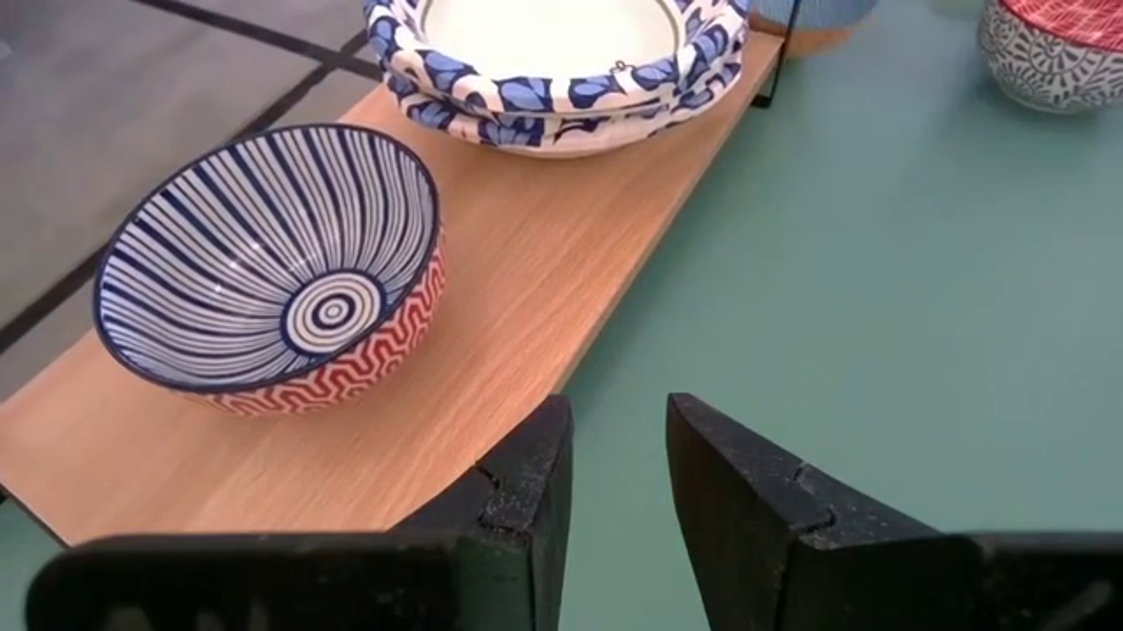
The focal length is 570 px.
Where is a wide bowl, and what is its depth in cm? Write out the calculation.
Pixel: (458, 70)
Opposite edges: (378, 58), (718, 58)
Span in the image = 718 - 378 = 340 px
True span ≈ 14.6 cm
Distance = focal length * true span / span in the image = 570 * 14.6 / 340 = 24.5 cm
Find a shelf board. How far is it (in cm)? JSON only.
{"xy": [127, 461], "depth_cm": 22.4}
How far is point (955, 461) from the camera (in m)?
0.25
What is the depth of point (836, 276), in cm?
30.6
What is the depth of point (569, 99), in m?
0.22
